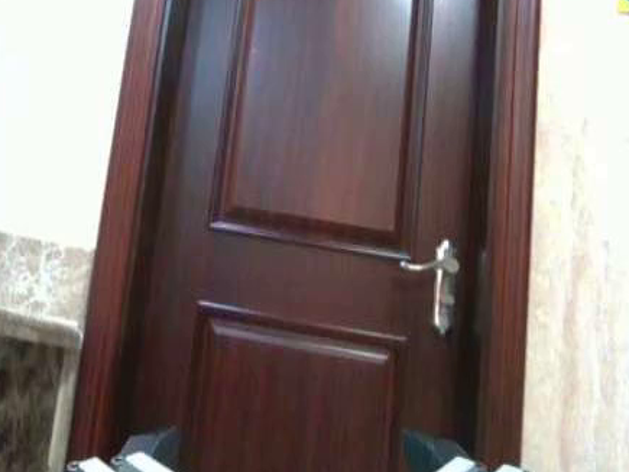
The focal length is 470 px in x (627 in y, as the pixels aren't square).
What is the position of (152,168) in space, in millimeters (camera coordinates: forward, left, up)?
(943, 333, 104)

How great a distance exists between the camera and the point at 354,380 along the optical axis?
958 millimetres

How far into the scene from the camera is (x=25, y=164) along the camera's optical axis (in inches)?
36.71

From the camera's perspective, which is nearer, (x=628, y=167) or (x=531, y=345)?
(x=531, y=345)

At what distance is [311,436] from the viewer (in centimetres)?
93.4

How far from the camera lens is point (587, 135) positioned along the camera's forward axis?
96.8 cm

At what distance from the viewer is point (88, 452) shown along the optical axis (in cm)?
79.7

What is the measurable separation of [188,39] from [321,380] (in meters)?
0.650

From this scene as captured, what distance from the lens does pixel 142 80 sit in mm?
940

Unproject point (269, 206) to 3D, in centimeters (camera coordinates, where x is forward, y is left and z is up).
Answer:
(101.4, 9.9, 4.7)

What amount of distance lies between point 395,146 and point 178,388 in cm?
60.4

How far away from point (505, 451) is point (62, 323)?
809 mm

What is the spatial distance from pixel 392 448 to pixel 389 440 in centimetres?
1.8

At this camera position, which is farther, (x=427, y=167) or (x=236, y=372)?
(x=427, y=167)

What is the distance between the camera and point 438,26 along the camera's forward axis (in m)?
1.107

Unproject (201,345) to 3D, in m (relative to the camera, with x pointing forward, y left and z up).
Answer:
(0.954, 0.237, -0.172)

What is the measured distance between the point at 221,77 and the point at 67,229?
419 millimetres

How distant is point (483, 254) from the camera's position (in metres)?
0.942

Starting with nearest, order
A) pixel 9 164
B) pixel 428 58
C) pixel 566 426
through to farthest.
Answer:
pixel 566 426 → pixel 9 164 → pixel 428 58

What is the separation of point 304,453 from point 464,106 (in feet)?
2.152

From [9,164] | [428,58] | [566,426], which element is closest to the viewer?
[566,426]

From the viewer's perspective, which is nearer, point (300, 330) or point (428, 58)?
point (300, 330)

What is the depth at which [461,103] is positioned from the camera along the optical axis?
1075mm
